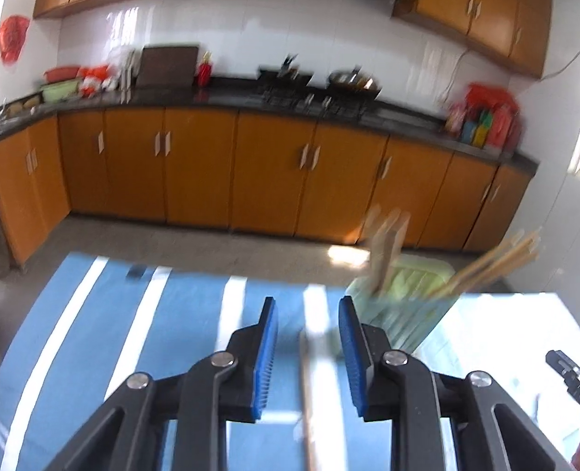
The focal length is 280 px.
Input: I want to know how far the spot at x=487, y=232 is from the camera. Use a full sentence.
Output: Seen from the camera, the spot at x=487, y=232 lies at a depth of 1.67 m.
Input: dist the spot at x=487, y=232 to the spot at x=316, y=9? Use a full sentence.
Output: The straight-line distance between the spot at x=487, y=232 and the spot at x=316, y=9 is 1.92 m.
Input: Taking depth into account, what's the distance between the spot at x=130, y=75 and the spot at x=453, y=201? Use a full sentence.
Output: From the spot at x=130, y=75 to the spot at x=453, y=201 it is 2.28 m.
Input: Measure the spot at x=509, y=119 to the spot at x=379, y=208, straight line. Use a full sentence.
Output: The vector from the spot at x=509, y=119 to the spot at x=379, y=208 has a length of 1.16 m.
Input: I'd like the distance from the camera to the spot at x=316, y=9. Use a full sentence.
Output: Measured from the camera, the spot at x=316, y=9 is 1.39 m away.
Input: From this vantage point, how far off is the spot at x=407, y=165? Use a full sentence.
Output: The spot at x=407, y=165 is at a depth of 1.41 m.
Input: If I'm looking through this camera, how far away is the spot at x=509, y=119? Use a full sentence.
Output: Looking through the camera, the spot at x=509, y=119 is about 1.37 m away.
